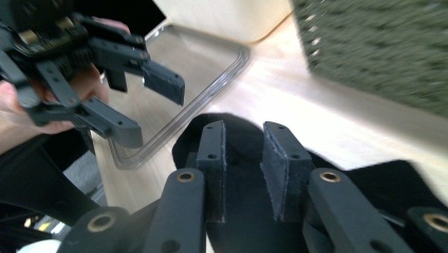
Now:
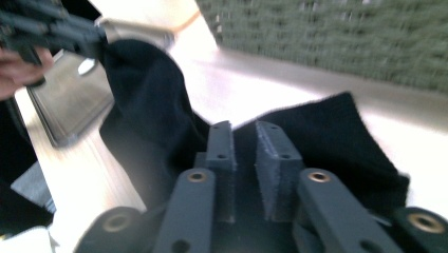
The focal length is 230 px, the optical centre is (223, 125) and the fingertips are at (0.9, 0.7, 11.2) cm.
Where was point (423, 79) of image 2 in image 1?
out of view
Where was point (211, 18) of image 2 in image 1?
[310, 41]
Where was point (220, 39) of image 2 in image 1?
[313, 64]
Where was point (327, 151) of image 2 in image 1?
out of view
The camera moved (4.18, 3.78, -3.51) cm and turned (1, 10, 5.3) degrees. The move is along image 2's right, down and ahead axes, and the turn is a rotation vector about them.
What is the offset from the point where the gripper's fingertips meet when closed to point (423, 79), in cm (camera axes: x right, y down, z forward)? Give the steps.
Same point in image 1: out of view, so can't triangulate
Depth by eye ≈ 13.4 cm
Right of the camera = (x − centre x) × depth / focal length = (423 − 223) × 13.4 / 230 = 11.7 cm
Down from the camera = (y − centre y) × depth / focal length = (79 − 125) × 13.4 / 230 = -2.7 cm
From the fingertips = (right, down, depth) − fingertips = (11.7, -2.7, 13.4) − (0.9, 0.7, 11.2) = (10.8, -3.4, 2.2) cm
Is that point where the fingertips would close? no
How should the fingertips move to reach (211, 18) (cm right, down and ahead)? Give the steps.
Same point in image 1: (310, 41)
Lens distortion: small
Without the rotation = (310, 41) rotated by (-1, -10, -5.3) degrees = (259, 44)
Parallax in x = 259 − 211 = 48 px
Pixels from centre = 259 − 223 = 36 px
Depth = (focal length × move right − pixels from centre × move ahead) / parallax = (230 × 4.18 − 36 × (-3.51)) / 48 = (961.4 − (-126.36)) / 48 = 1087.76 / 48 = 22.7 cm
Right of the camera = (x − centre x) × depth / focal length = (211 − 223) × 22.7 / 230 = -1.2 cm
Down from the camera = (y − centre y) × depth / focal length = (18 − 125) × 22.7 / 230 = -10.6 cm
From the fingertips = (right, down, depth) − fingertips = (-1.2, -10.6, 22.7) − (0.9, 0.7, 11.2) = (-2.1, -11.3, 11.5) cm
Is that point where the fingertips would close? no
